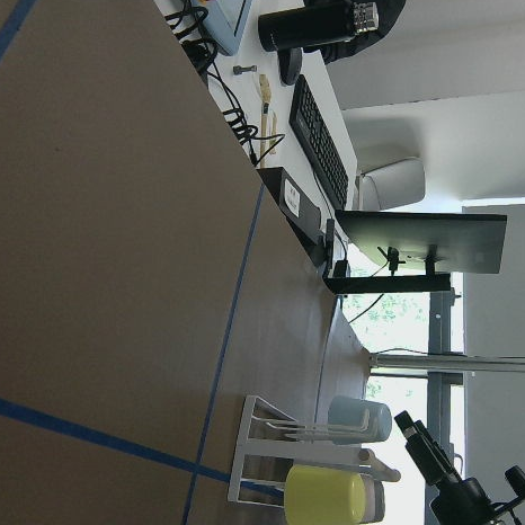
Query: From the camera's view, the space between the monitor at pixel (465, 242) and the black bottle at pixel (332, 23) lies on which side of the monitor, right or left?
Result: left
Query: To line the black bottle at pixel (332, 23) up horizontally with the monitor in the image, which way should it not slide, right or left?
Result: left
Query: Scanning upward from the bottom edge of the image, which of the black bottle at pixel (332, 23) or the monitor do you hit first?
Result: the monitor
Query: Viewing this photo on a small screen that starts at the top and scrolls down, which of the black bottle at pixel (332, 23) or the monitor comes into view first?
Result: the black bottle
